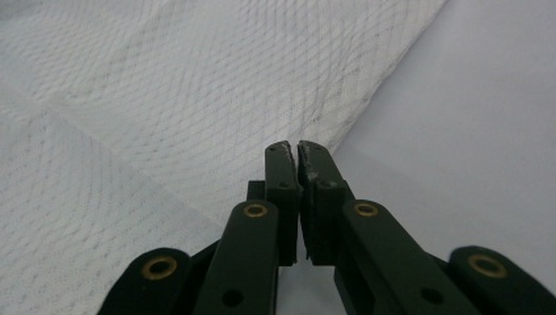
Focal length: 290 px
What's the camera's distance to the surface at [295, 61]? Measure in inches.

about 6.1 inches

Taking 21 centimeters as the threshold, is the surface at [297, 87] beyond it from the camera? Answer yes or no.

no

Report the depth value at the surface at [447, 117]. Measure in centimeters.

about 12.7 centimeters

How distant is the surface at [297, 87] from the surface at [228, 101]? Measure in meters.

about 0.036 meters

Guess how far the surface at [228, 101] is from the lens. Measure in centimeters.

about 14.9 centimeters

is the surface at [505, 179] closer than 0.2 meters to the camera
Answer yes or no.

yes

